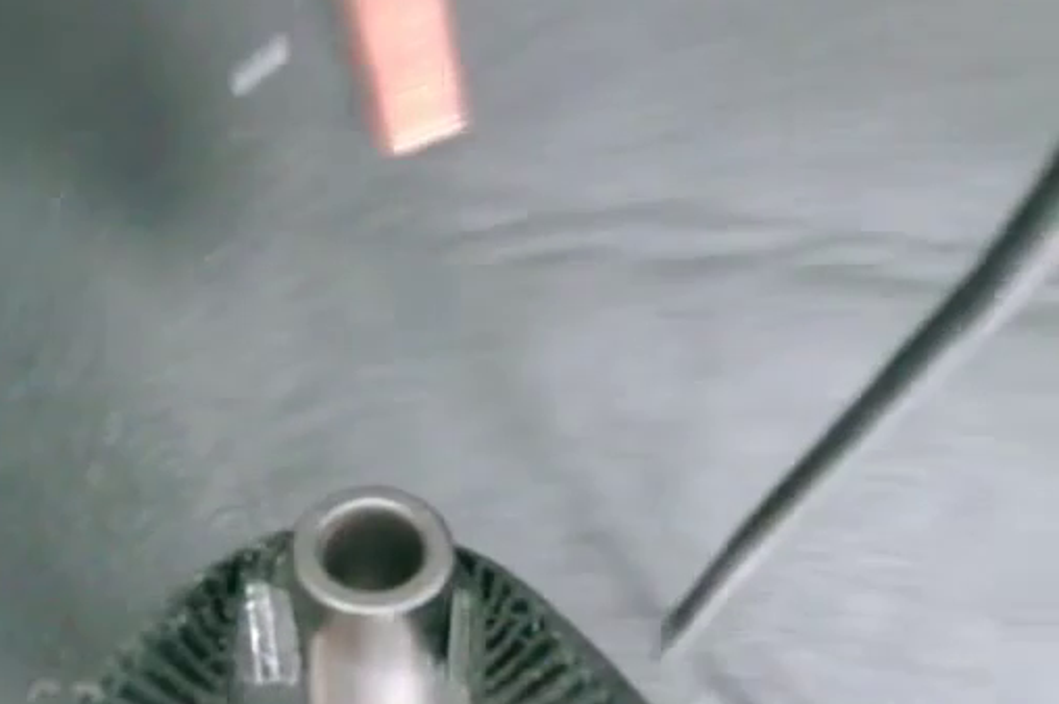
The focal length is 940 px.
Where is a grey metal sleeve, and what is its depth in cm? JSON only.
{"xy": [365, 665], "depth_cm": 11.7}
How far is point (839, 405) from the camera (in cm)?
18.0
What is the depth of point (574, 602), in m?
0.205
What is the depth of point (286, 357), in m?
0.176
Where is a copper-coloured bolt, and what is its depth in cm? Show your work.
Position in the image: (397, 34)
Edges: (349, 45), (452, 29)
Apparent span = √((452 - 349)² + (45 - 29)²) = 104 px
Physical span ≈ 1.6 cm
Distance from the camera = focal length × physical span / apparent span = 940 × 1.6 / 104 = 14.5 cm
